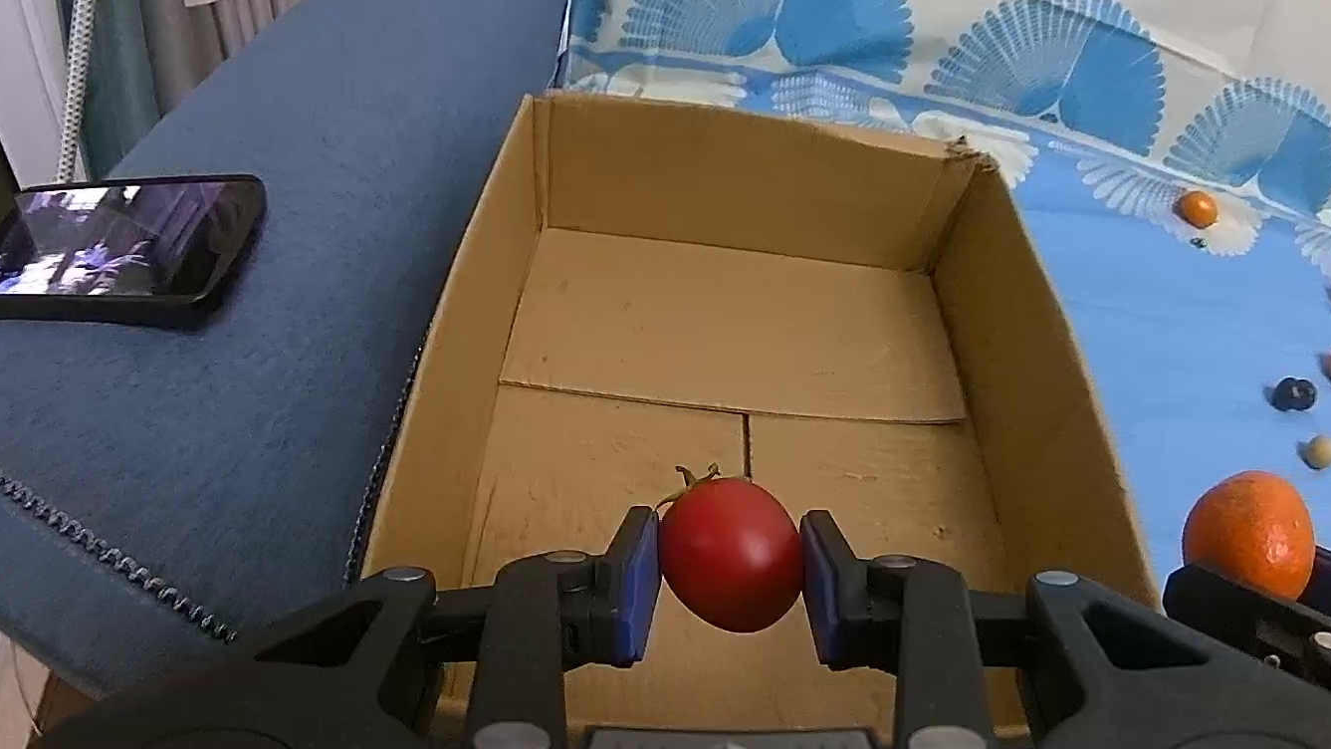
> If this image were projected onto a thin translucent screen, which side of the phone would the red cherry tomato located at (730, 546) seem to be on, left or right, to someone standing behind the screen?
Left
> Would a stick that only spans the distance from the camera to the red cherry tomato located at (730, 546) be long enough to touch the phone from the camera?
No
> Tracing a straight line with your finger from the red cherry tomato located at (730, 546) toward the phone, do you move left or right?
Left
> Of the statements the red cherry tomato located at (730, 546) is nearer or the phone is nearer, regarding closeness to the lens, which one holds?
The red cherry tomato is nearer
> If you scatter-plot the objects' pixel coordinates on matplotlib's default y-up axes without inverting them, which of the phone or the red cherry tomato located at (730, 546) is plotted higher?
The red cherry tomato
